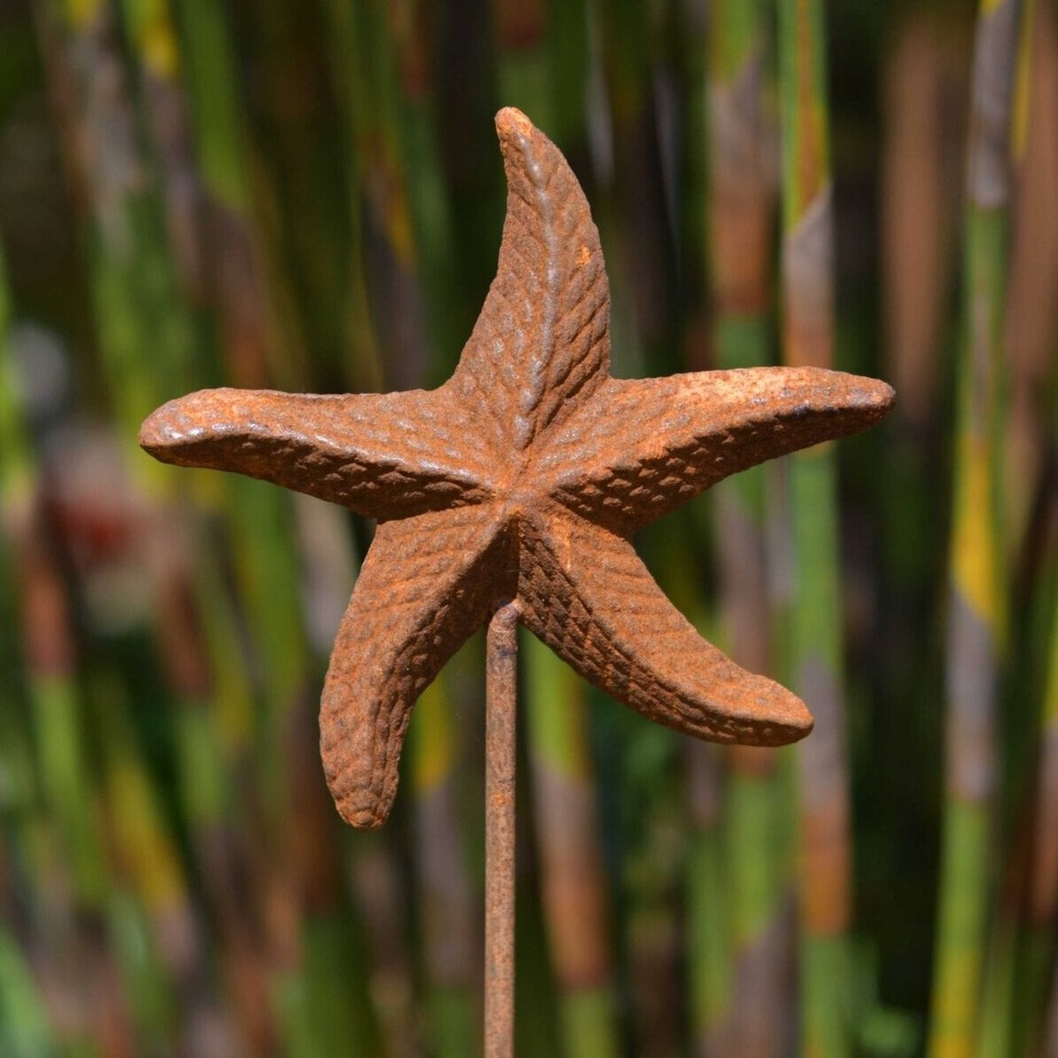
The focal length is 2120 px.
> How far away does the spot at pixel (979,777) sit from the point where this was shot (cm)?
43.9 centimetres
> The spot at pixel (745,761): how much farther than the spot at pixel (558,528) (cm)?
12.7 centimetres
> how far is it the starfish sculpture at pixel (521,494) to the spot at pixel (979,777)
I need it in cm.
15.3 centimetres
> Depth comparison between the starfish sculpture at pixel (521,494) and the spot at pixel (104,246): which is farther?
The spot at pixel (104,246)
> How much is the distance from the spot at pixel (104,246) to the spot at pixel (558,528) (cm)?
18.6 centimetres
